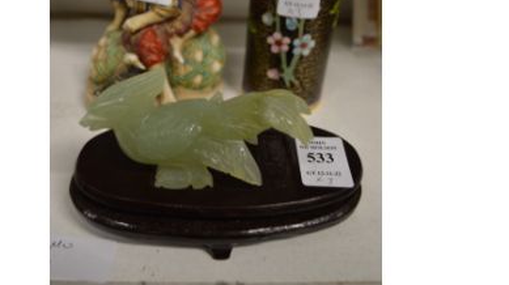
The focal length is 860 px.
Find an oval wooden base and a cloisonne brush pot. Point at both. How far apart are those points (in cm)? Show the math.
Oval wooden base: pixel (213, 207), depth ≈ 45.4 cm
Cloisonne brush pot: pixel (295, 5), depth ≈ 53.5 cm
Gap in the image plane ≈ 12.1 cm
Depth gap = 53.5 - 45.4 = 8.1 cm
Distance = sqrt(gap in the image plane^2 + depth gap^2) = sqrt(12.1^2 + 8.1^2) = 14.6 cm
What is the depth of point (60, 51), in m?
0.64
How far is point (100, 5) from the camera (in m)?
0.69
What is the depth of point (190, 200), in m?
0.46
